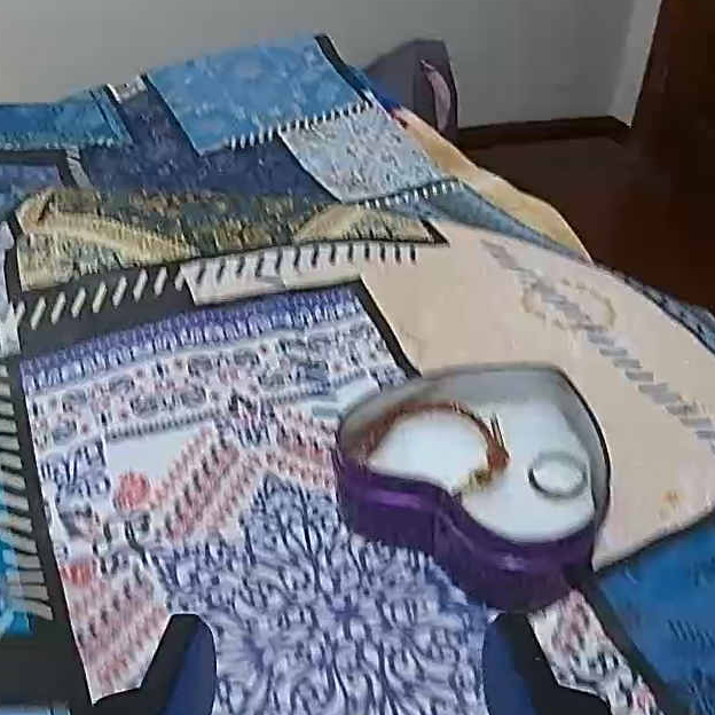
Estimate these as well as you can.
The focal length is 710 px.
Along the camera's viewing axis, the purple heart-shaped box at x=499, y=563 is 21.5 cm out.
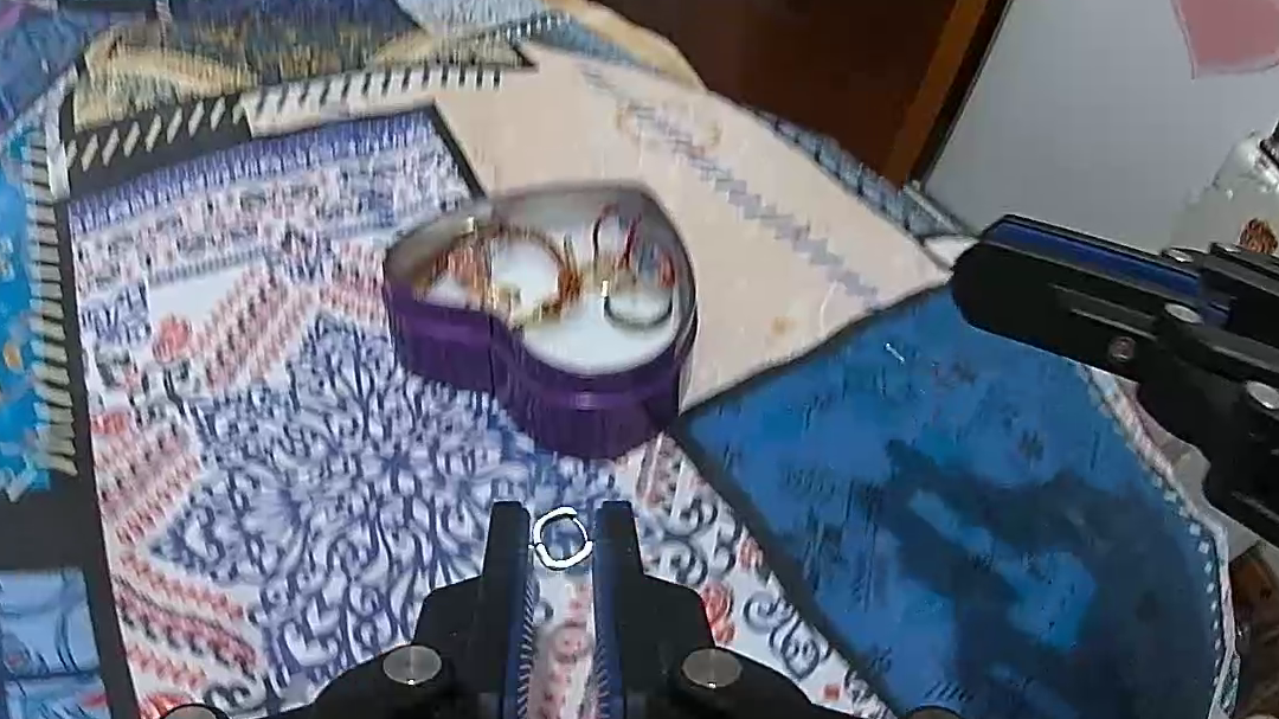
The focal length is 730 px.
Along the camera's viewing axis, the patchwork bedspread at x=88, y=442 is 18.8 cm out.
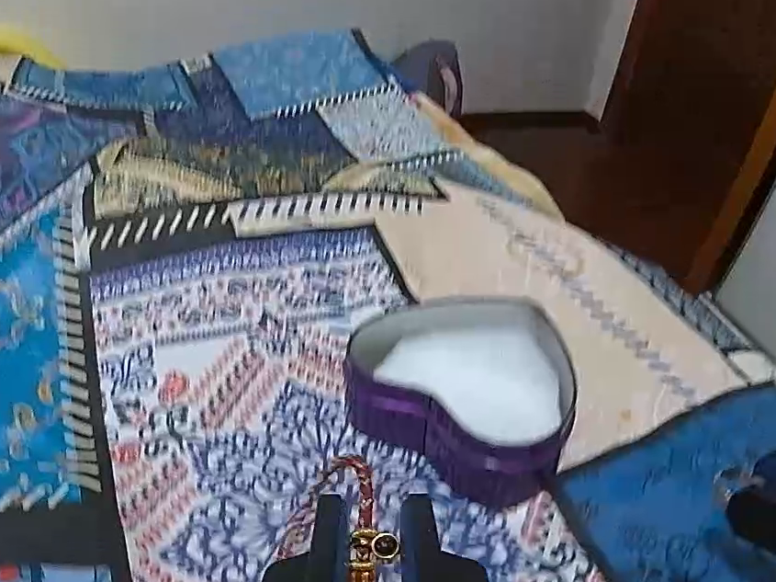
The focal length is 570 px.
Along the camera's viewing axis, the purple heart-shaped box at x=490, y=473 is 20.5 cm out.
